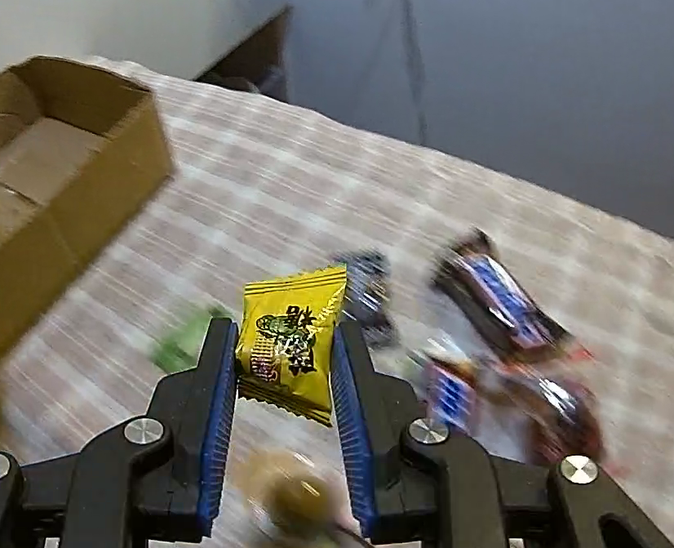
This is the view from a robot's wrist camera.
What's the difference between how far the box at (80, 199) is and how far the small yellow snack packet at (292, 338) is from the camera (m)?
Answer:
0.131
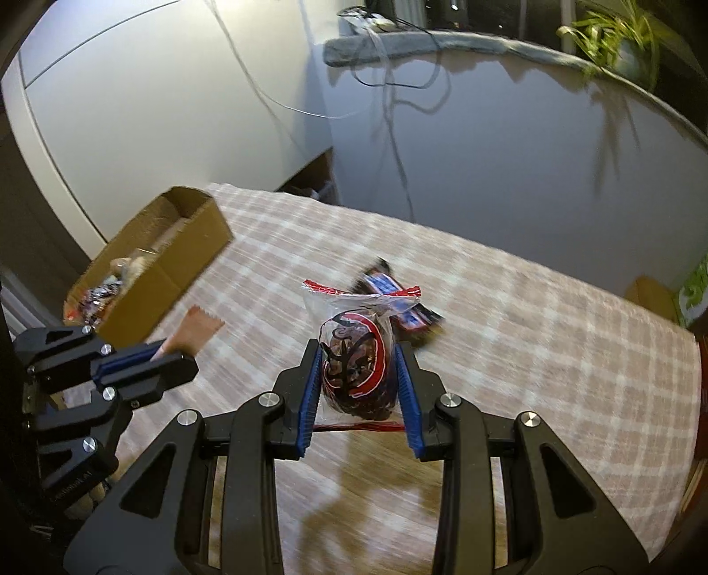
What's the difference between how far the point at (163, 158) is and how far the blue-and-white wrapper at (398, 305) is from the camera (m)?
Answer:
0.237
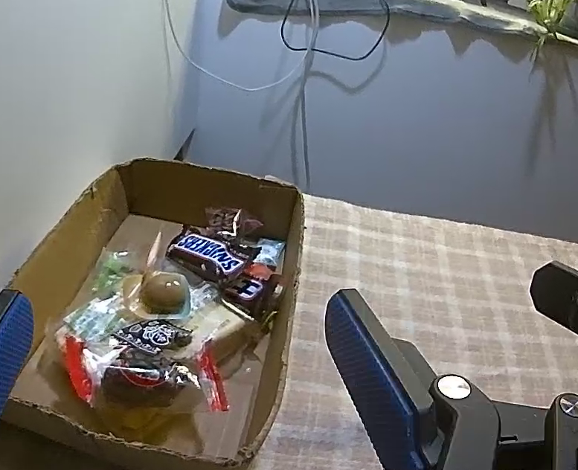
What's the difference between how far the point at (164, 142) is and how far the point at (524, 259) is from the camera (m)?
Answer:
0.236
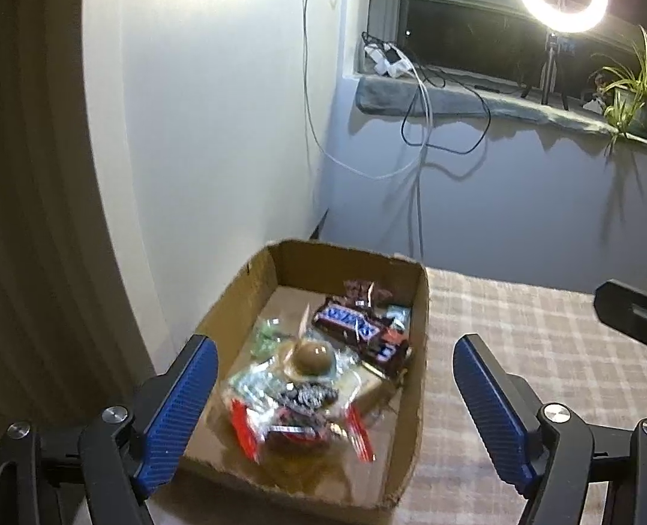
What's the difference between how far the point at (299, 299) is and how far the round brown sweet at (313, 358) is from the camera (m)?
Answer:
0.134
